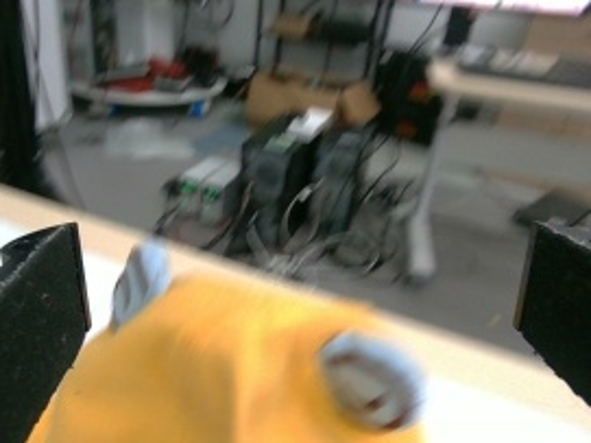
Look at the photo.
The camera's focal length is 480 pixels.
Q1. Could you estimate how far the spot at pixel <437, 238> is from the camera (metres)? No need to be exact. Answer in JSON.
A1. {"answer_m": 1.93}

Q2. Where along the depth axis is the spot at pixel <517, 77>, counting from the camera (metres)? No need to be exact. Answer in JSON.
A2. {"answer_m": 1.30}

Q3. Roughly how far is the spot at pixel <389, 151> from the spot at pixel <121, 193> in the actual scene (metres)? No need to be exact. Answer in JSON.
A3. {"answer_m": 1.50}

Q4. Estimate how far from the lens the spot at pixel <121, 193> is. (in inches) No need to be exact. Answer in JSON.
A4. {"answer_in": 75}

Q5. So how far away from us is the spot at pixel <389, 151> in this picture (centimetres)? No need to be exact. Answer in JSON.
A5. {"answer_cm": 271}

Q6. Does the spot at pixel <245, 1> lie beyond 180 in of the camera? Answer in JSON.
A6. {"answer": false}

